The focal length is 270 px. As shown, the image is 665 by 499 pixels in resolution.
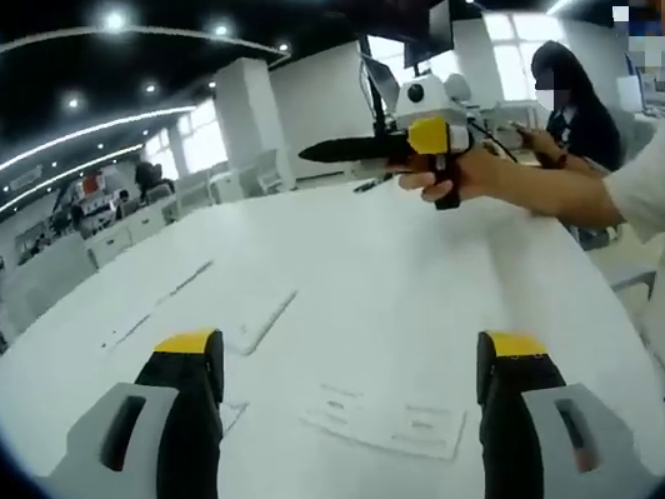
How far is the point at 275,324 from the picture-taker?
272mm

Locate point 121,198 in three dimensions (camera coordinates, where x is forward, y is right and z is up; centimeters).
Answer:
(308.5, -327.2, 68.2)

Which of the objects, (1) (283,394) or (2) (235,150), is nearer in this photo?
(1) (283,394)

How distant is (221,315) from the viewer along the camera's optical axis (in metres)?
0.308

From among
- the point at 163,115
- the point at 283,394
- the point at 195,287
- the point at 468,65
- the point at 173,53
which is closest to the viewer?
the point at 283,394

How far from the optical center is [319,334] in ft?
0.799

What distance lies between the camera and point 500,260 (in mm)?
258

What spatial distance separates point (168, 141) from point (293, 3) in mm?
4214

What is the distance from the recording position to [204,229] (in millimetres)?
764

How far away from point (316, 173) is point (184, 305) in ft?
15.807

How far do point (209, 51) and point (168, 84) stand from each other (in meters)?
1.074

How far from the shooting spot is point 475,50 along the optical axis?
125.04 inches

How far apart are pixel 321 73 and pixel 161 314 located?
5.077m

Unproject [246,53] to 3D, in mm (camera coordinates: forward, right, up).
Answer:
(3469, -1546, 3301)

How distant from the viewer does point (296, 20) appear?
2.799 m

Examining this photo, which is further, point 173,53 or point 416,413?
point 173,53

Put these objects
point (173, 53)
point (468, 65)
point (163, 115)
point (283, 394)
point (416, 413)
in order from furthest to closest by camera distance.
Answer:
point (163, 115)
point (468, 65)
point (173, 53)
point (283, 394)
point (416, 413)

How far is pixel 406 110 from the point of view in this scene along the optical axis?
0.907ft

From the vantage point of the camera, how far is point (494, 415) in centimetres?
6.7

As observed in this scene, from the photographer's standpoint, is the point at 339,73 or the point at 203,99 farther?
the point at 203,99

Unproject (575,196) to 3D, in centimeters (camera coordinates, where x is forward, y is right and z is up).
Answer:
(25.0, 34.1, 6.4)

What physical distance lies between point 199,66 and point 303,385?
4950 millimetres

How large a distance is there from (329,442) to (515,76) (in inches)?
207.98
